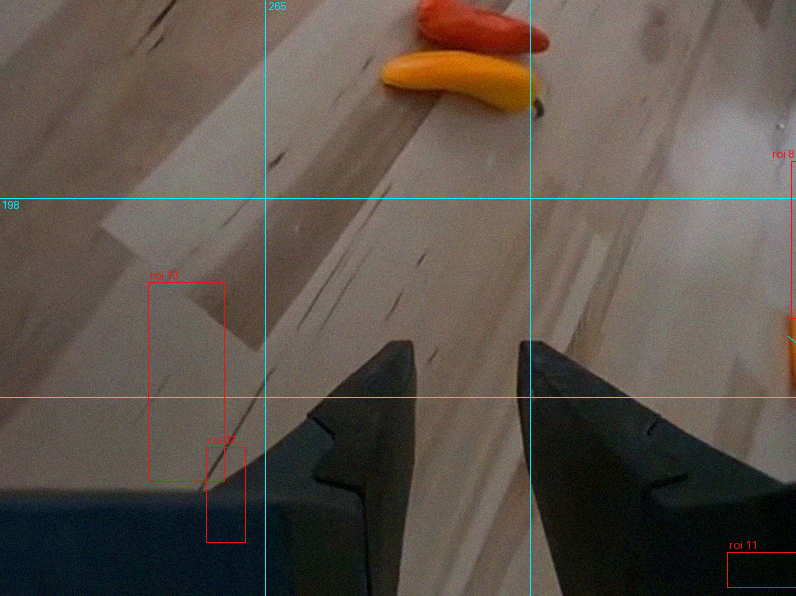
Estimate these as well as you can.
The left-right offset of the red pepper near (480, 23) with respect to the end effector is 9 mm to the right.
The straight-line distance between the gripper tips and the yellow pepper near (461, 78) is 105 mm.
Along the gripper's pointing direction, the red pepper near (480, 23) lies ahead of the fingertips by 110 mm.
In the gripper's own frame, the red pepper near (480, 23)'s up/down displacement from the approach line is 64 mm up.
